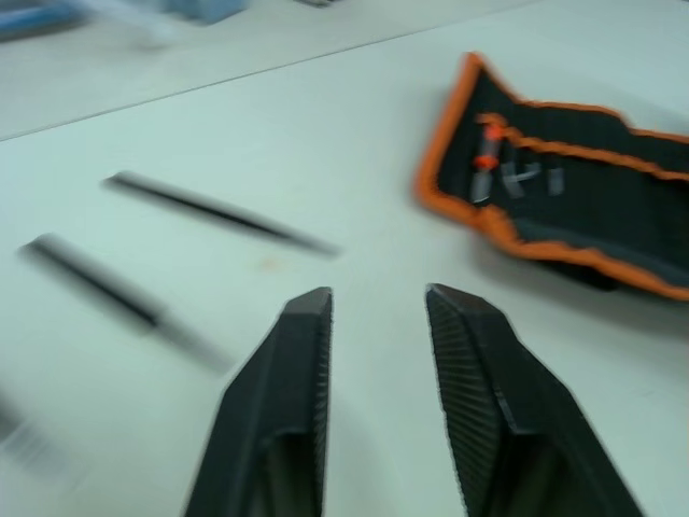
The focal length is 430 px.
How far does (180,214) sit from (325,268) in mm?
76

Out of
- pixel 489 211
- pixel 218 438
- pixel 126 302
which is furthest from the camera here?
pixel 489 211

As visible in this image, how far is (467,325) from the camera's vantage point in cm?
7.3

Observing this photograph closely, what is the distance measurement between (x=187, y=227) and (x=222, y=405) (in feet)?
0.483

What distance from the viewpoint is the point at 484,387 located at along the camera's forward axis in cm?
6.3

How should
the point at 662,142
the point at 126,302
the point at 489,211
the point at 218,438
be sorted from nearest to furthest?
the point at 218,438
the point at 126,302
the point at 489,211
the point at 662,142

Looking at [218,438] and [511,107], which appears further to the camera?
[511,107]

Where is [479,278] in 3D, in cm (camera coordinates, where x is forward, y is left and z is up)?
(18.8, -6.0, -1.0)

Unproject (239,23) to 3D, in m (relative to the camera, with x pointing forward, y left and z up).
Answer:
(0.375, 0.094, 0.208)

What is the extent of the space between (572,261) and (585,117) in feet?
0.549

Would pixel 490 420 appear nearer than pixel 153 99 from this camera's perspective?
Yes

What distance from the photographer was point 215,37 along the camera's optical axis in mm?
349

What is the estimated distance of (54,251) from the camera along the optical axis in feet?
0.586

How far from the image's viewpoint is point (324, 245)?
7.73 inches

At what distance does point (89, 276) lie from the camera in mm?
171

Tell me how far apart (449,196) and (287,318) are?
0.163 meters

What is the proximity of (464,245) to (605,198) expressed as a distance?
104 millimetres

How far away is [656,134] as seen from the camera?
0.971ft

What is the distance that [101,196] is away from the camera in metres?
0.205

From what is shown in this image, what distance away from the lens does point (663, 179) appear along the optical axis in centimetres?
26.4

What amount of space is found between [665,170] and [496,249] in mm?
156

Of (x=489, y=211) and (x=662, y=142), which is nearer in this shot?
(x=489, y=211)

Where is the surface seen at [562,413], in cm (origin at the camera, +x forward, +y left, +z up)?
(6.0, -3.1, -2.2)
